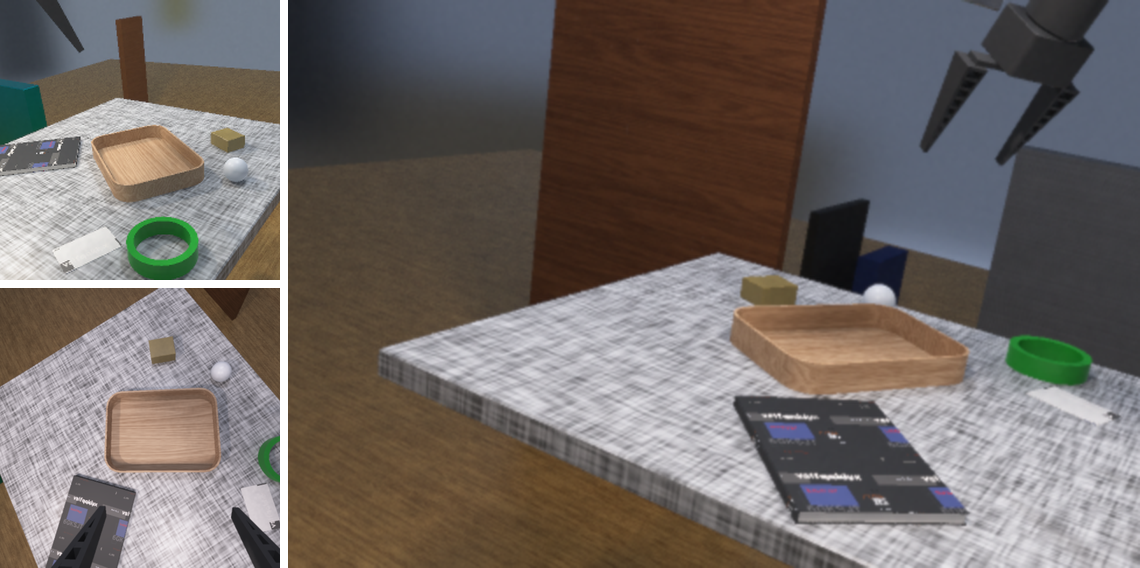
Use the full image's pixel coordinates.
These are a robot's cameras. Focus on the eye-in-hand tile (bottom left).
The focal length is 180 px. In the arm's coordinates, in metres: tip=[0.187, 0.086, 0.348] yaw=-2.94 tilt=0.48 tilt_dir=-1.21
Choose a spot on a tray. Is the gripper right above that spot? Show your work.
Tray: pixel (162, 431)
Where the gripper would land: (168, 478)
Offset right in the picture ≈ -0.014 m
Offset up in the picture ≈ 0.102 m
Picture right, in the arm's axes = (cos(yaw), sin(yaw)) = (cos(-2.94), sin(-2.94)) = (-0.980, -0.200)
Picture up, in the arm's axes = (-sin(yaw), cos(yaw)) = (0.200, -0.980)
Move = offset right * picture right + offset up * picture up = -0.014 * (-0.980, -0.200) + 0.102 * (0.200, -0.980) = (0.034, -0.097) m
Goal = tip + move = (0.187, 0.086) + (0.034, -0.097) = (0.221, -0.011) m
Distance to move = sqrt(0.034^2 + (-0.097)^2) = 0.103 m
Lined up (within 0.02 m)? 0.103 >= 0.02, so no
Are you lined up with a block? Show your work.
Block: pixel (162, 350)
Where the gripper would land: (168, 478)
Offset right in the picture ≈ -0.012 m
Offset up in the picture ≈ 0.285 m
Picture right, in the arm's axes = (cos(yaw), sin(yaw)) = (cos(-2.94), sin(-2.94)) = (-0.980, -0.200)
Picture up, in the arm's axes = (-sin(yaw), cos(yaw)) = (0.200, -0.980)
Move = offset right * picture right + offset up * picture up = -0.012 * (-0.980, -0.200) + 0.285 * (0.200, -0.980) = (0.069, -0.277) m
Goal = tip + move = (0.187, 0.086) + (0.069, -0.277) = (0.256, -0.191) m
Distance to move = sqrt(0.069^2 + (-0.277)^2) = 0.285 m
Lined up (within 0.02 m)? 0.285 >= 0.02, so no
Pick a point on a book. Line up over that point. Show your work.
Book: pixel (83, 509)
Where the gripper would land: (168, 478)
Offset right in the picture ≈ -0.182 m
Offset up in the picture ≈ -0.066 m
Picture right, in the arm's axes = (cos(yaw), sin(yaw)) = (cos(-2.94), sin(-2.94)) = (-0.980, -0.200)
Picture up, in the arm's axes = (-sin(yaw), cos(yaw)) = (0.200, -0.980)
Move = offset right * picture right + offset up * picture up = -0.182 * (-0.980, -0.200) + (-0.066) * (0.200, -0.980) = (0.165, 0.101) m
Goal = tip + move = (0.187, 0.086) + (0.165, 0.101) = (0.352, 0.187) m
Distance to move = sqrt(0.165^2 + 0.101^2) = 0.193 m
Already lined up (within 0.02 m)? 0.193 >= 0.02, so no
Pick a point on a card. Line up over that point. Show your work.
Card: pixel (261, 506)
Where the gripper would land: (168, 478)
Offset right in the picture ≈ 0.183 m
Offset up in the picture ≈ -0.053 m
Picture right, in the arm's axes = (cos(yaw), sin(yaw)) = (cos(-2.94), sin(-2.94)) = (-0.980, -0.200)
Picture up, in the arm's axes = (-sin(yaw), cos(yaw)) = (0.200, -0.980)
Move = offset right * picture right + offset up * picture up = 0.183 * (-0.980, -0.200) + (-0.053) * (0.200, -0.980) = (-0.190, 0.015) m
Goal = tip + move = (0.187, 0.086) + (-0.190, 0.015) = (-0.003, 0.101) m
Distance to move = sqrt((-0.190)^2 + 0.015^2) = 0.191 m
Already lined up (within 0.02 m)? 0.191 >= 0.02, so no
